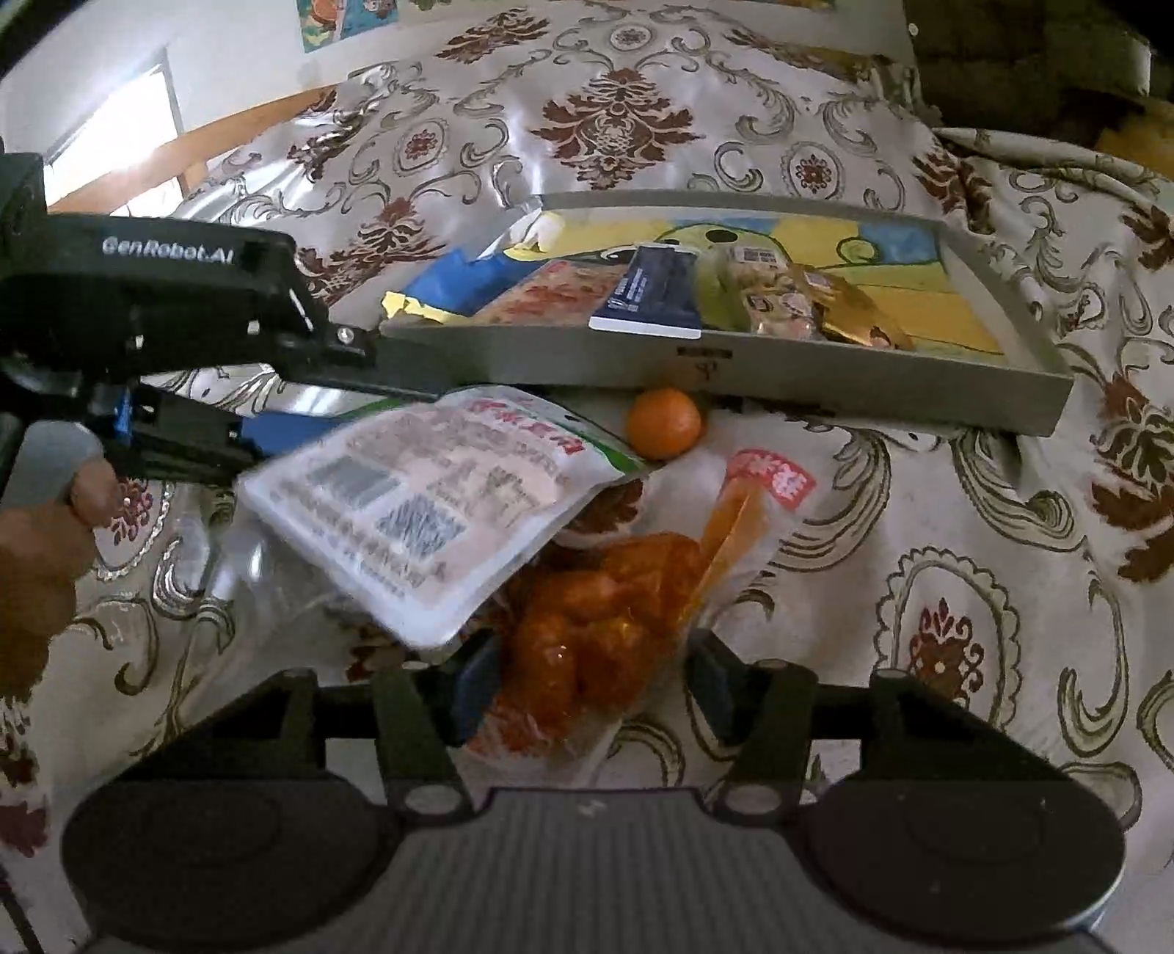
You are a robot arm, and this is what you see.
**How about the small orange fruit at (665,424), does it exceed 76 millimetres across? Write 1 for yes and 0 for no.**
0

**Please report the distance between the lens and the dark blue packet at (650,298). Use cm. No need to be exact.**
24 centimetres.

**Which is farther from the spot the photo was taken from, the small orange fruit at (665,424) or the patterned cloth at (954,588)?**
The small orange fruit.

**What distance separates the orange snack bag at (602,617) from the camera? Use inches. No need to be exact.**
5 inches.

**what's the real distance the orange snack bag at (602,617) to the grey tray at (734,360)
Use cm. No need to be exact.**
14 centimetres.

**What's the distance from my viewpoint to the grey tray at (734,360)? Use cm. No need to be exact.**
22 centimetres.

